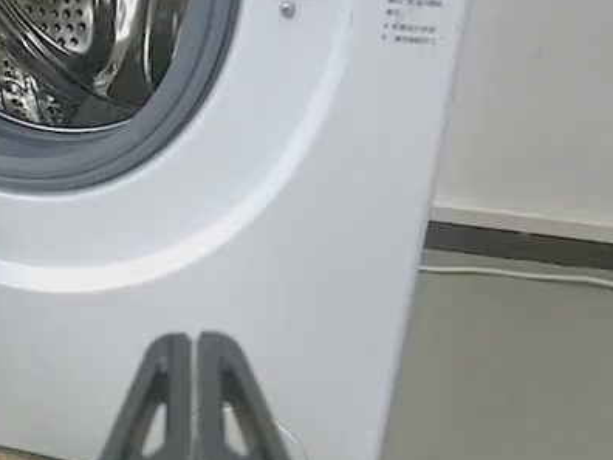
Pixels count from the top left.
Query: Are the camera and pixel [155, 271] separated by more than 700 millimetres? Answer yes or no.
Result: No
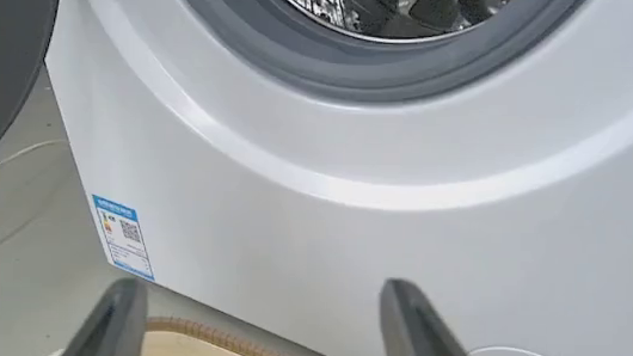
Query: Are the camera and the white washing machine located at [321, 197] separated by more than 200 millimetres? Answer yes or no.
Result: Yes
